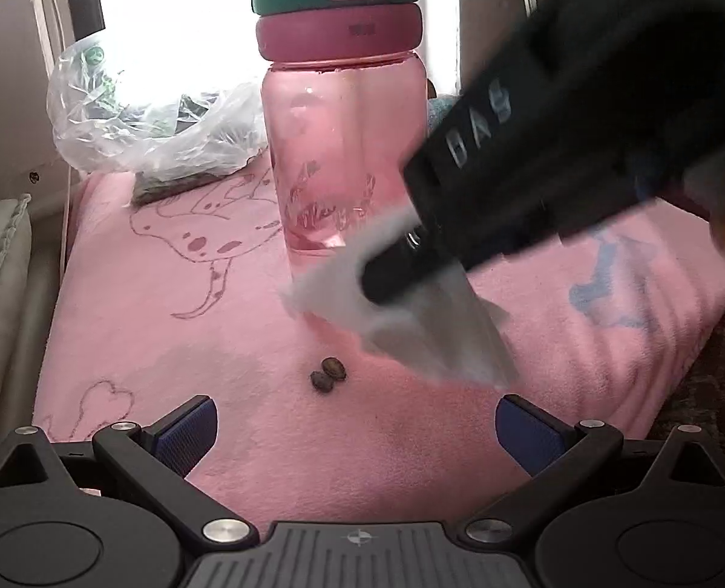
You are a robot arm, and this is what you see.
[request] Quick one: the surface at (362, 356) or the surface at (173, 452), which is farther out from the camera? Use a full sentence.
[reply] Depth comparison of the surface at (173, 452) and the surface at (362, 356): the farther is the surface at (362, 356).
[request] Is the surface at (25, 294) or is the surface at (251, 370) the farther one from the camera? Use a full sentence.
[reply] Of the surface at (25, 294) and the surface at (251, 370), the one farther from the camera is the surface at (25, 294).
[request] From this vantage point, how far off is the surface at (296, 212)? Use a full sentence.
[reply] The estimated depth of the surface at (296, 212) from the camera is 180 mm.
[request] Distance from camera: which is greater, the surface at (133, 225) or the surface at (377, 165)? Use a full sentence.
[reply] Looking at the surface at (133, 225) and the surface at (377, 165), the one further back is the surface at (133, 225).
[request] how far apart the surface at (25, 294) and the surface at (173, 452)
Use a full sentence.
[reply] The direct distance between the surface at (25, 294) and the surface at (173, 452) works out to 319 mm.
